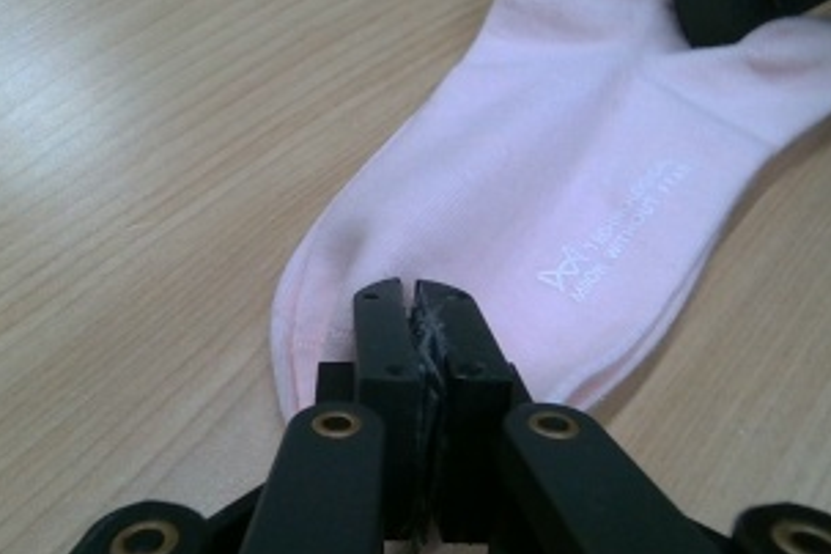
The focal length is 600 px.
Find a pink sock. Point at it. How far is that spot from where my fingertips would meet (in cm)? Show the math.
Where the fingertips would meet: at (399, 363), depth: about 11.4 cm
Pink sock: at (544, 196), depth: about 12.8 cm
Forward = object depth - fingertip depth = 12.8 - 11.4 = 1.4 cm
Right of the fingertips: about 3.3 cm
Down from the fingertips: about -3.5 cm
Distance = sqrt(forward^2 + right^2 + down^2) = sqrt(1.4^2 + 3.3^2 + (-3.5)^2) = 5.0 cm
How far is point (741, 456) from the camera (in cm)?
11.1
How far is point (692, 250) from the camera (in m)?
0.122
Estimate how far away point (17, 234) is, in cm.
13.4
